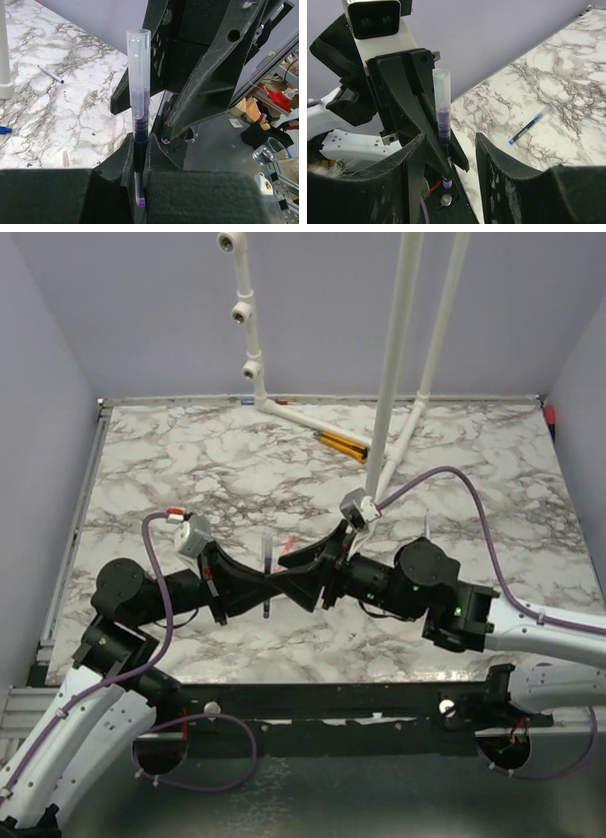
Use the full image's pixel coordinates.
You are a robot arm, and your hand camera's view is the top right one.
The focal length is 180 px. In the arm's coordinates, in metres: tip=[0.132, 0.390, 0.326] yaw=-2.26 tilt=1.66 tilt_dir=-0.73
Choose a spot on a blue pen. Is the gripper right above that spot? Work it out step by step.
Blue pen: pixel (529, 127)
Spot straight below the gripper: (450, 137)
Gap right in the image ≈ 0.068 m
Gap up in the image ≈ 0.222 m
Image right, in the arm's axes = (cos(yaw), sin(yaw)) = (cos(-2.26), sin(-2.26)) = (-0.636, -0.772)
Image up, in the arm's axes = (-sin(yaw), cos(yaw)) = (0.772, -0.636)
Move = gap right × image right + gap up × image up = 0.068 × (-0.636, -0.772) + 0.222 × (0.772, -0.636) = (0.128, -0.194) m
Goal = tip + move = (0.132, 0.390) + (0.128, -0.194) = (0.260, 0.196) m
Length of the move = √(0.128² + (-0.194)²) = 0.232 m
Lined up (within 0.02 m)? 0.232 ≥ 0.02, so no
